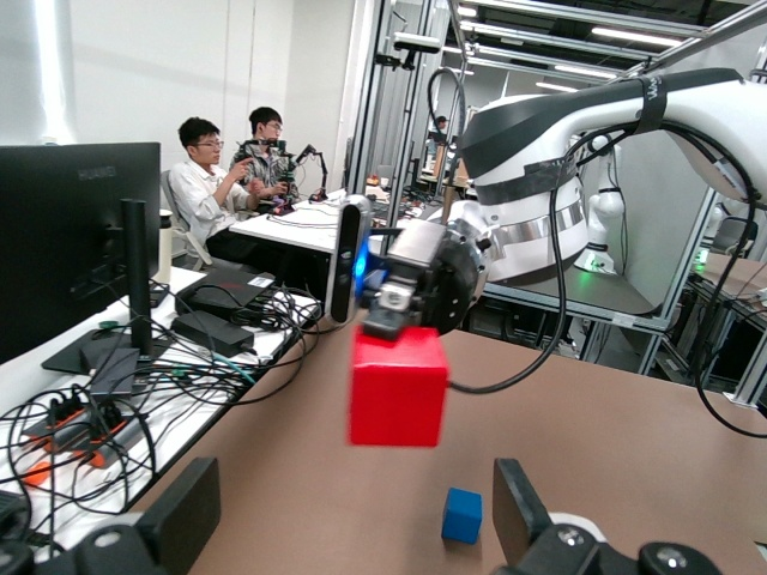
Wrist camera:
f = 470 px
Where does the red block at (398, 376) sit, left or right, with respect to the gripper? Tell me briefly.
The red block at (398, 376)? right.
Find the distance between the red block at (398, 376) and the camera. Give it in cm. Answer in a sentence.
I'd estimate 34.0 cm.
